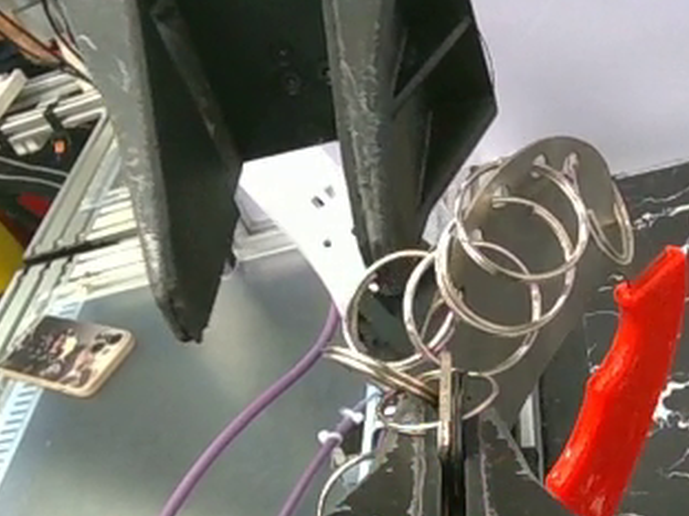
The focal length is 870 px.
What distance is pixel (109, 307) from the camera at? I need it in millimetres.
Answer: 898 millimetres
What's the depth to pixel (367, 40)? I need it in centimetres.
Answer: 17 centimetres
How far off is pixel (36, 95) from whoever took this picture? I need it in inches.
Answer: 55 inches
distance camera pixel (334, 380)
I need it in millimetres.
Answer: 688 millimetres
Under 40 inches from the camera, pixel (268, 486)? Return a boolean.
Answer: true
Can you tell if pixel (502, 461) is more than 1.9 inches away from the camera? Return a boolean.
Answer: true
